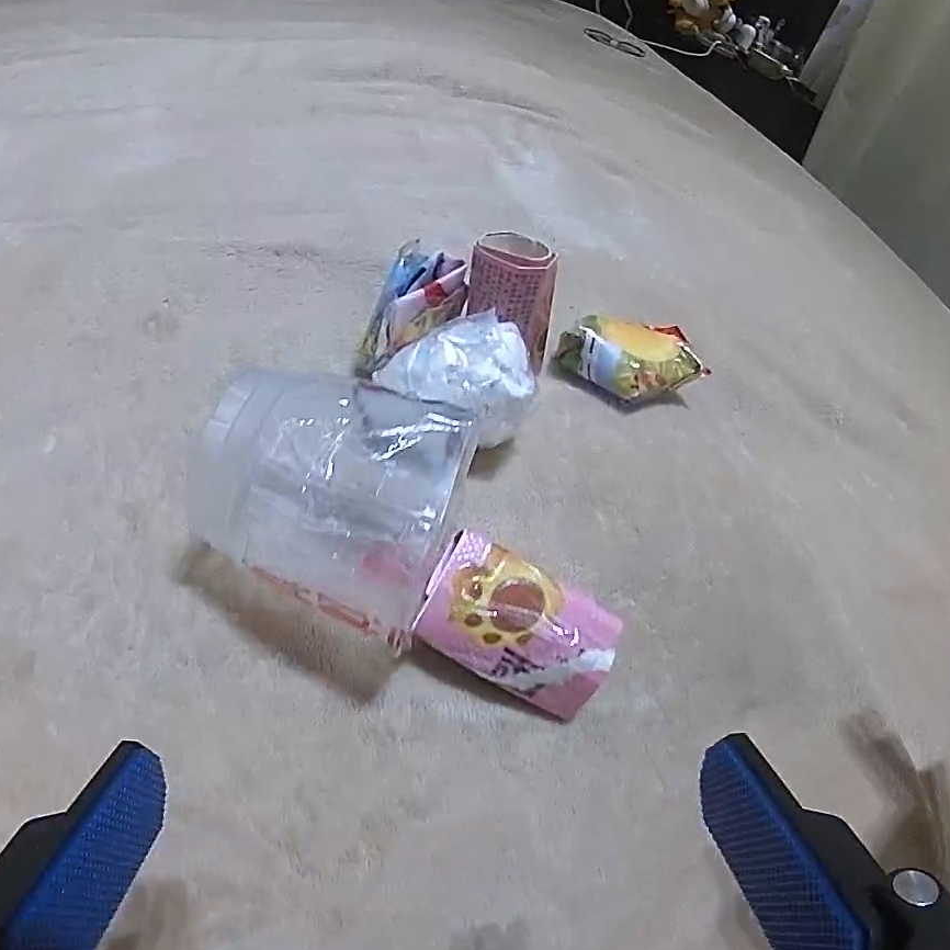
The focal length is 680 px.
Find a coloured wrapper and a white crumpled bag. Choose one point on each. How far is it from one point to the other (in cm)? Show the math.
Coloured wrapper: at (413, 298), depth ≈ 25.1 cm
White crumpled bag: at (465, 373), depth ≈ 23.2 cm
Offset in the image plane ≈ 4.2 cm
Depth offset = 25.1 - 23.2 = 1.9 cm
Total distance = sqrt(offset in the image plane^2 + depth offset^2) = sqrt(4.2^2 + 1.9^2) = 4.6 cm
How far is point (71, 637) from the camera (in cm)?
18.9
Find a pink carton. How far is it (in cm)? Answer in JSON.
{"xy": [516, 637], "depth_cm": 20.9}
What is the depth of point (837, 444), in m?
0.378
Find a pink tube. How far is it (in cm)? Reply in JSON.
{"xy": [513, 286], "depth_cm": 25.1}
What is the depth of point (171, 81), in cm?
40.5
